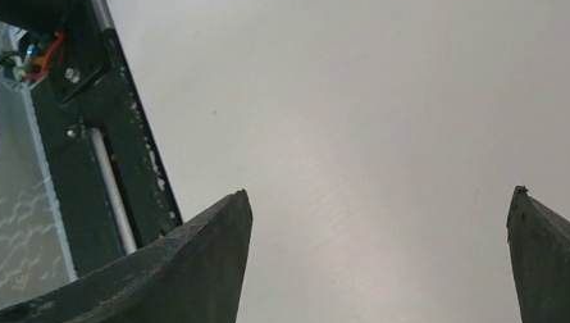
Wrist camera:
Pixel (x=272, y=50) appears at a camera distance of 44.8 cm.
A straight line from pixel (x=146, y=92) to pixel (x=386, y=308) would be 29.4 cm long.
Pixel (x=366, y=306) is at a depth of 37.0 cm.
